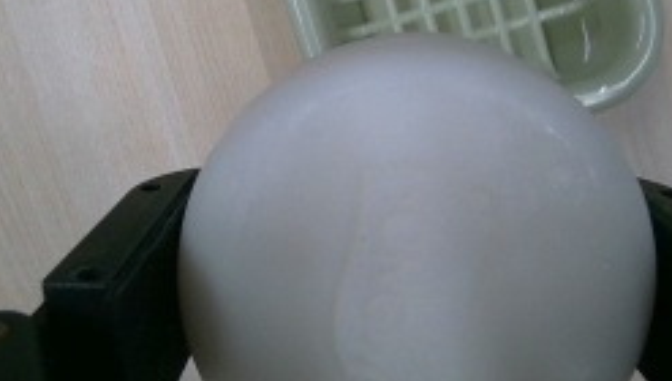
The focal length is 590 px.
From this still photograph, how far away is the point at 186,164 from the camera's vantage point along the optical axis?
0.579ft

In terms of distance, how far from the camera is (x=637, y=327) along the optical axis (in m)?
0.077

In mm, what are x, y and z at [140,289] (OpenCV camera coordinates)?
(-23, 12, 71)

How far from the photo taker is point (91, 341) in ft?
0.220

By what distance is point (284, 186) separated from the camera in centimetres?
7.2

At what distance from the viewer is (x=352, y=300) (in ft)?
0.234

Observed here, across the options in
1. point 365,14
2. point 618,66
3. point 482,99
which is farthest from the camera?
point 365,14

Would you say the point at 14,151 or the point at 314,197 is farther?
the point at 14,151

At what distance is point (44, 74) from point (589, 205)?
159 millimetres

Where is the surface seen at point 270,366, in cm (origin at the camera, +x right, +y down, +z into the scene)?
(-0.8, 2.2, 7.6)

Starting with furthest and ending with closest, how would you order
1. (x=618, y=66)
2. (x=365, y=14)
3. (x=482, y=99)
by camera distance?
(x=365, y=14)
(x=618, y=66)
(x=482, y=99)

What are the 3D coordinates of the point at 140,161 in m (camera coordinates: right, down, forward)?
(-0.058, -0.009, 0.176)

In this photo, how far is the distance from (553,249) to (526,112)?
17mm

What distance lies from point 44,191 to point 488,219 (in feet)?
0.496

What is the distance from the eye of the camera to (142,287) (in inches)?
2.83

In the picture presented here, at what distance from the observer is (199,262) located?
7.7cm

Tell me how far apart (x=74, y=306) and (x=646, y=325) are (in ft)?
0.234

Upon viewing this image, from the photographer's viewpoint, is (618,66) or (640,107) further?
(640,107)

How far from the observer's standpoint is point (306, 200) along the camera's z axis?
0.234 feet

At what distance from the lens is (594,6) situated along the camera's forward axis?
0.146 meters

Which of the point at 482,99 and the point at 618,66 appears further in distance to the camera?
the point at 618,66

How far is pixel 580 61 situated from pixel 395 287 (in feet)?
0.363

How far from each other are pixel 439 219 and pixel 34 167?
0.489 ft
